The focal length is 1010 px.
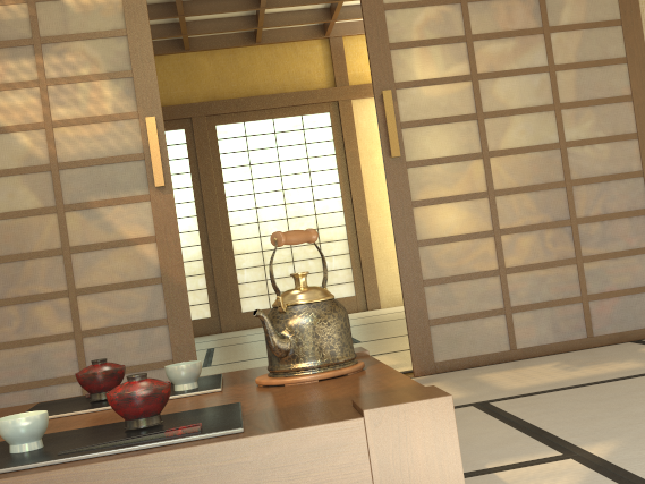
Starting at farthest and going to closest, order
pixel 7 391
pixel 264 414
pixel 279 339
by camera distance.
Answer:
pixel 7 391, pixel 279 339, pixel 264 414

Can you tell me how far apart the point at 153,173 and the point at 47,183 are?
0.45 metres

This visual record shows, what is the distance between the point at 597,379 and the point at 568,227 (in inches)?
45.4

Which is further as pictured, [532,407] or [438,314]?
[438,314]

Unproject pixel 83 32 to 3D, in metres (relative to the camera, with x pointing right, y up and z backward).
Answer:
(-1.02, 0.90, -4.42)

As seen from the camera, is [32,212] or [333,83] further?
[333,83]

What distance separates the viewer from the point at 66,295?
4375mm

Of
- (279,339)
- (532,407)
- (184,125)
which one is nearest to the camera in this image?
(279,339)

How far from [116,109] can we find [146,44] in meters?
0.31

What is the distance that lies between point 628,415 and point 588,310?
5.84 ft

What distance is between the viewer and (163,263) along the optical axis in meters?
4.41

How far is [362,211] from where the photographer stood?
10526 mm

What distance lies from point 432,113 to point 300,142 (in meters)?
6.06

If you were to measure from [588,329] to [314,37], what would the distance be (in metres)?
6.59

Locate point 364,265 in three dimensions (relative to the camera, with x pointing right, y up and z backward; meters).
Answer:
(0.44, -0.25, -10.51)

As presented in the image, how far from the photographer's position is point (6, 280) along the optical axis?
436cm

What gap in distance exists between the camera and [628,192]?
15.2 ft

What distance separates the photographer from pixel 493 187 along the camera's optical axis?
456cm

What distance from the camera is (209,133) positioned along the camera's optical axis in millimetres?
10448

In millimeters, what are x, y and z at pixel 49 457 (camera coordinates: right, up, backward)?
(-380, -301, -1442)

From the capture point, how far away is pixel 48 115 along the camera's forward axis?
439 cm

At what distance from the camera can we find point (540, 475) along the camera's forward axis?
2307 mm

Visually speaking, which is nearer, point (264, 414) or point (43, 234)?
point (264, 414)
